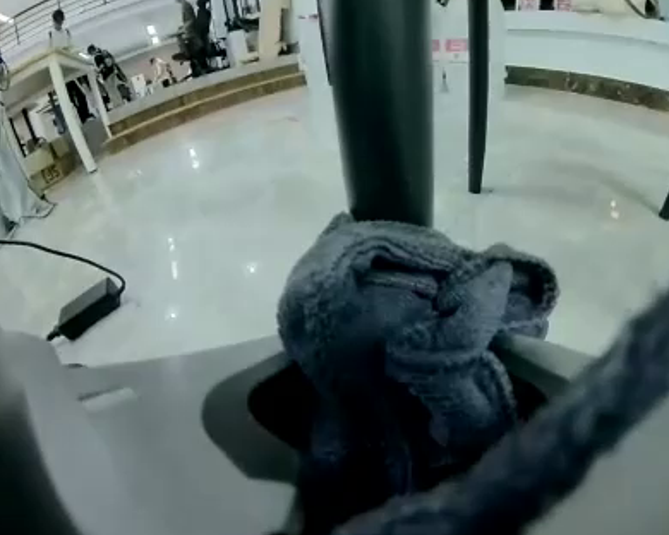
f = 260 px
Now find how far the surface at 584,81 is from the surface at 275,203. Roughly 1414 millimetres in a straight line.
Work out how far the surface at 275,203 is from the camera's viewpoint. That's 489 millimetres.
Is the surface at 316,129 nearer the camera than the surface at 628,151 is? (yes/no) No.
